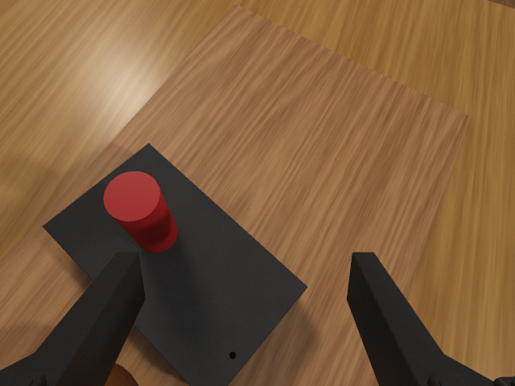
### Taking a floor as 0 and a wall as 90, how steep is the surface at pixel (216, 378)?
0 degrees

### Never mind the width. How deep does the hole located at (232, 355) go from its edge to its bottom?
0.6 centimetres

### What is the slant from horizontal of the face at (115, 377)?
67 degrees

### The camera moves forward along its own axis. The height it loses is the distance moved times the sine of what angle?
66 degrees

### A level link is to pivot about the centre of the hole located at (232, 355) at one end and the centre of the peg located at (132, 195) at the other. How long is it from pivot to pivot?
9.3 centimetres

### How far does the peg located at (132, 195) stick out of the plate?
6.8 centimetres

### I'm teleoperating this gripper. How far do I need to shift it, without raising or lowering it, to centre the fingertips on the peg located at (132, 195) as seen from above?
7.1 centimetres

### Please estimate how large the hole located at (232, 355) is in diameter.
0.4 centimetres

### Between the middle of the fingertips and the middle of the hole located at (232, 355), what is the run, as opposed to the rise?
3.1 centimetres

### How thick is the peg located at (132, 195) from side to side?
2.7 centimetres

